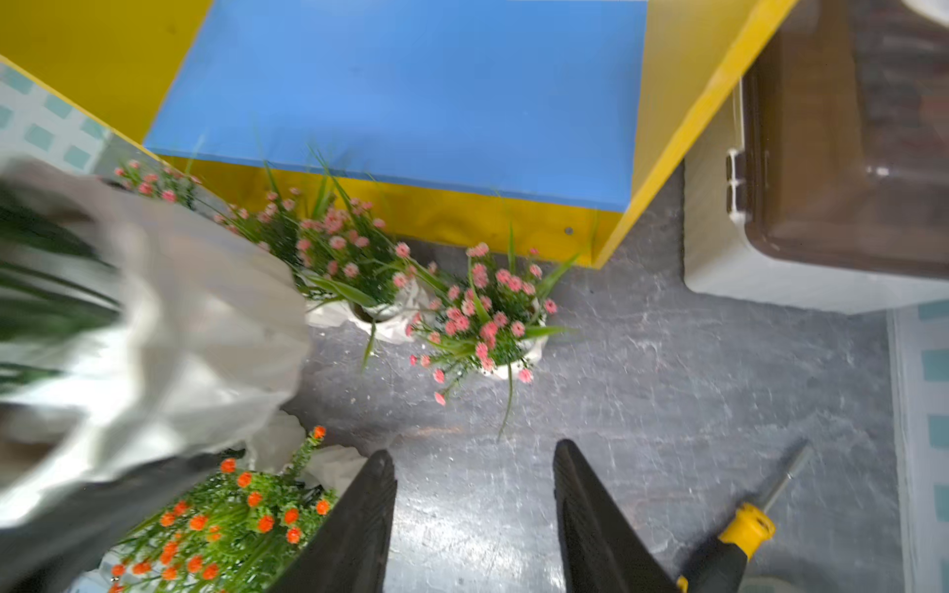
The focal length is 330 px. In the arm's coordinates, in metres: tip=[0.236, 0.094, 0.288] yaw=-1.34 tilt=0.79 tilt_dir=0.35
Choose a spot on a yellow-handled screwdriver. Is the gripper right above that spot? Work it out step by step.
Yellow-handled screwdriver: pixel (744, 528)
Spot straight below the gripper: (499, 424)
Offset right in the picture ~ 0.215 m
Offset up in the picture ~ -0.076 m
Picture right, in the arm's axes = (cos(yaw), sin(yaw)) = (cos(-1.34), sin(-1.34)) = (0.229, -0.973)
Picture up, in the arm's axes = (-sin(yaw), cos(yaw)) = (0.973, 0.229)
Move = offset right * picture right + offset up * picture up = 0.215 * (0.229, -0.973) + (-0.076) * (0.973, 0.229) = (-0.025, -0.227) m
Target = tip + move = (0.236, 0.094) + (-0.025, -0.227) = (0.211, -0.133) m
Distance to move = sqrt((-0.025)**2 + (-0.227)**2) = 0.228 m
Lined up (within 0.02 m)? 0.228 >= 0.02, so no
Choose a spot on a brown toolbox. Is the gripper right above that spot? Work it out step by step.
Brown toolbox: pixel (847, 154)
Spot straight below the gripper: (499, 424)
Offset right in the picture ~ 0.198 m
Offset up in the picture ~ 0.140 m
Picture right, in the arm's axes = (cos(yaw), sin(yaw)) = (cos(-1.34), sin(-1.34)) = (0.229, -0.973)
Picture up, in the arm's axes = (-sin(yaw), cos(yaw)) = (0.973, 0.229)
Move = offset right * picture right + offset up * picture up = 0.198 * (0.229, -0.973) + 0.140 * (0.973, 0.229) = (0.182, -0.161) m
Target = tip + move = (0.236, 0.094) + (0.182, -0.161) = (0.418, -0.067) m
Distance to move = sqrt(0.182**2 + (-0.161)**2) = 0.243 m
Lined up (within 0.02 m)? 0.243 >= 0.02, so no
